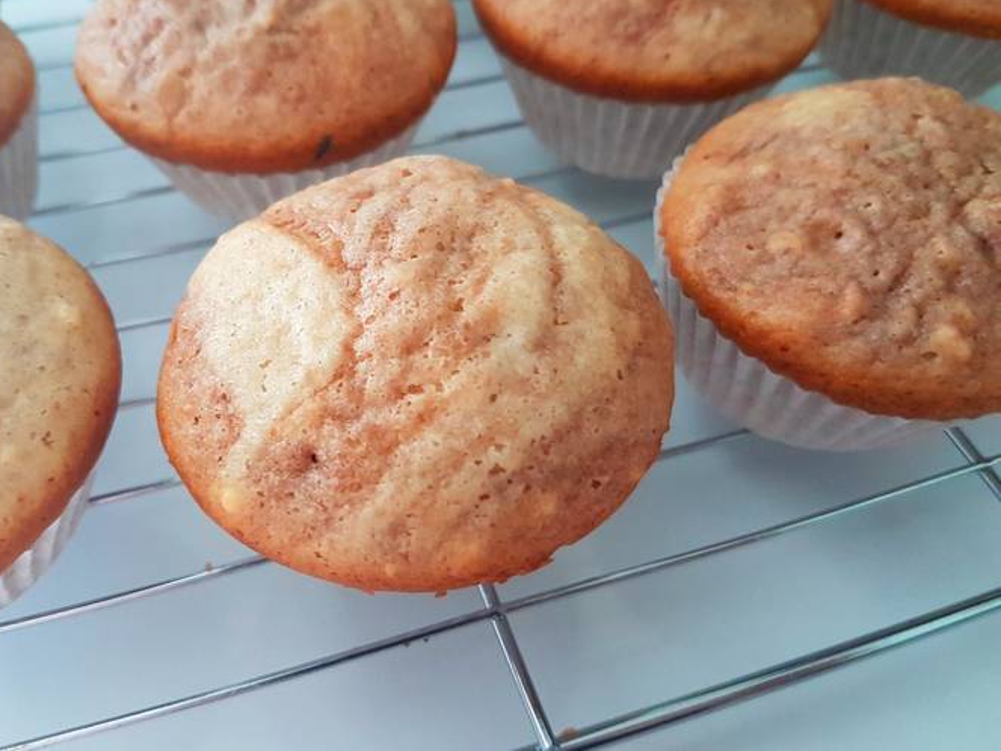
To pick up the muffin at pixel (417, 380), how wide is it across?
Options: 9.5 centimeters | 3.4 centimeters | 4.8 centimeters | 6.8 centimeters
6.8 centimeters
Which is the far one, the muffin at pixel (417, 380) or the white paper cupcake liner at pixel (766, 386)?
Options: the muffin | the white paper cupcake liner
the white paper cupcake liner
